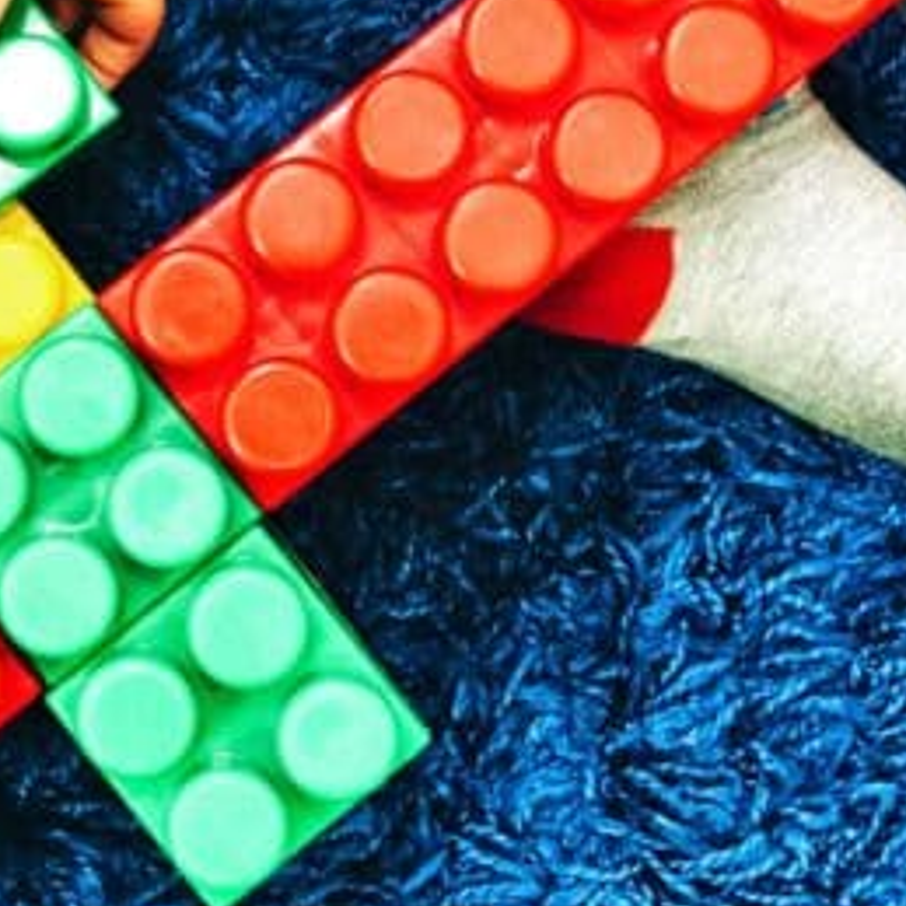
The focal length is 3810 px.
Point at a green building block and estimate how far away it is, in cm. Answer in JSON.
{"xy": [239, 718], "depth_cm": 86.7}
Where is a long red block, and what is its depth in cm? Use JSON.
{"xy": [498, 145], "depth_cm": 86.6}
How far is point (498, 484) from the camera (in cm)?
96.7
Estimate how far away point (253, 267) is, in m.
0.864
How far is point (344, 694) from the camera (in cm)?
86.2
